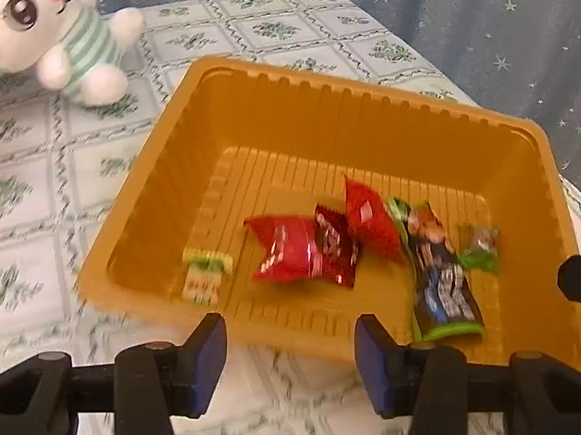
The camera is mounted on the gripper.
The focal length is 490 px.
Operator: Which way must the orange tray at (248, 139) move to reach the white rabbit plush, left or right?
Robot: left
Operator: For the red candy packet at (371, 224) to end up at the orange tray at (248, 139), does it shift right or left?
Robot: left
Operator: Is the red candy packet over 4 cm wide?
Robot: No
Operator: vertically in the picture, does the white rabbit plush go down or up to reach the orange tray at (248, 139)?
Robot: down
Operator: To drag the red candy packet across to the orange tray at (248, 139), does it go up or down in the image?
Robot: up
